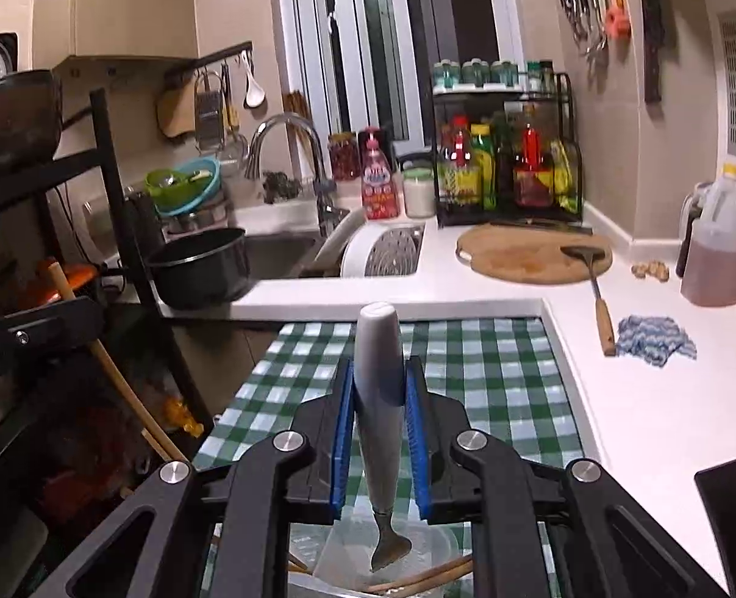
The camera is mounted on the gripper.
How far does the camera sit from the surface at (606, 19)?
The depth is 458 mm.
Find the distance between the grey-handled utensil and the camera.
I'd say 109 mm.
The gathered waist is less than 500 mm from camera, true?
I can't spot any gathered waist.
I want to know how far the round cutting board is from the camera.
694 mm.
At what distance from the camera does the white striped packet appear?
There isn't a white striped packet in this view.
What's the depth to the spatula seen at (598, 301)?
Depth: 506 mm.
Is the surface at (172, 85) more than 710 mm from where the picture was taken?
Yes
